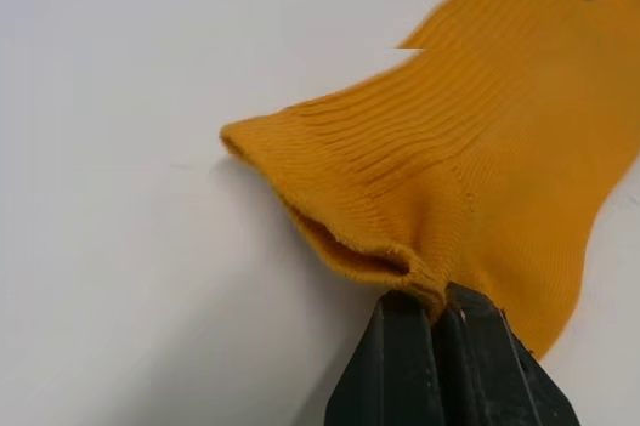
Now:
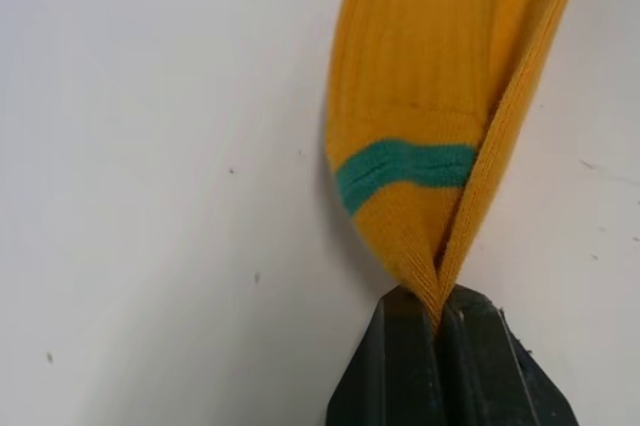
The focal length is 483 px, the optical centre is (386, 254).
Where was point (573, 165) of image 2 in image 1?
[617, 193]
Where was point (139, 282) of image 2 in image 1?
hidden
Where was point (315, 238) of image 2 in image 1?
hidden
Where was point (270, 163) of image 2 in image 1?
hidden
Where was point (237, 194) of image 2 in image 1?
hidden
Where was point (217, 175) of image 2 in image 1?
hidden
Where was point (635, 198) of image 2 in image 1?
out of view
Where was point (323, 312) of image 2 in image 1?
hidden
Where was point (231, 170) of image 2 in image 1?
hidden
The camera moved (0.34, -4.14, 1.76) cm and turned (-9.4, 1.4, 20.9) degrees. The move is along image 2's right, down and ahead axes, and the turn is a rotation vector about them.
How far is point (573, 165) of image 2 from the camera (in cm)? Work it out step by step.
Same point in image 1: (617, 193)
Lens distortion: small
Corrected for the turn = (617, 193) rotated by (9.4, -1.4, -20.9) degrees = (561, 32)
Shift in y = 32 - 165 = -133 px
Pixels from centre = 32 - 254 = -222 px
Depth = (focal length * move down - pixels from centre * move ahead) / shift = (483 * (-4.14) - (-222) * 1.76) / (-133) = (-1999.62 - (-390.72)) / (-133) = -1608.9 / (-133) = 12.1 cm
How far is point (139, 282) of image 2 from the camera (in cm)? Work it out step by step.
Same point in image 1: hidden, so can't triangulate
Depth by eye ≈ 11.8 cm
